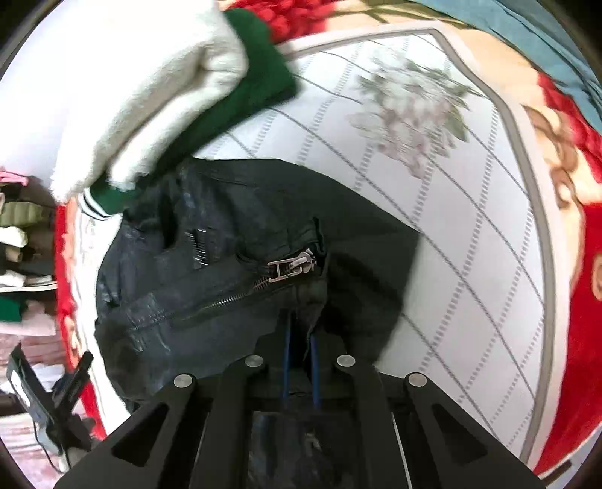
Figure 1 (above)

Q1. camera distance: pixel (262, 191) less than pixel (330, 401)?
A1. No

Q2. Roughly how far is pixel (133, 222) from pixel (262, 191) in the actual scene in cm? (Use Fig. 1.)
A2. Around 13.4 cm

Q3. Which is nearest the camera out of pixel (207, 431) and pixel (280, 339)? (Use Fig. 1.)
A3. Pixel (207, 431)

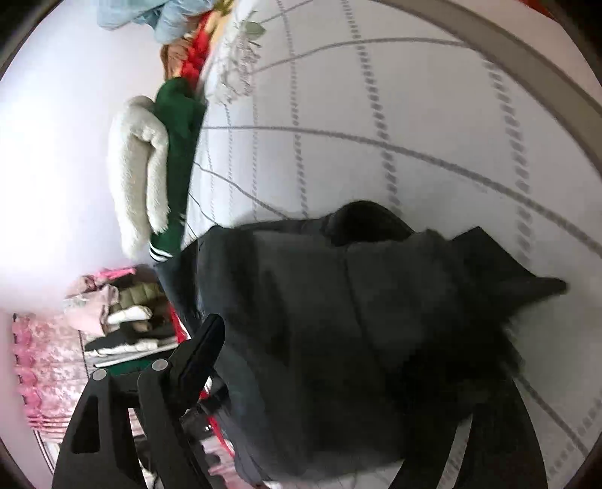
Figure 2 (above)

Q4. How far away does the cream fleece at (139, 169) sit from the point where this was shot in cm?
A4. Around 28.5 cm

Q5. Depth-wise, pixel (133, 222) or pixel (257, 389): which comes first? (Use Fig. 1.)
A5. Pixel (257, 389)

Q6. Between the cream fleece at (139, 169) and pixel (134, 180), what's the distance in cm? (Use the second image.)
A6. Around 2.0 cm

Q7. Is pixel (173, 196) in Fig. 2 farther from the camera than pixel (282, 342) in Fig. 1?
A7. Yes

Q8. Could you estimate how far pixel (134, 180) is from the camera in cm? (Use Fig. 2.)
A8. Around 29.1 cm

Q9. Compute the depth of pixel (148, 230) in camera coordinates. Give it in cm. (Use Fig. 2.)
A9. Around 37.8 cm

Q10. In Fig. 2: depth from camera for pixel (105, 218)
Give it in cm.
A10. Around 109.1 cm

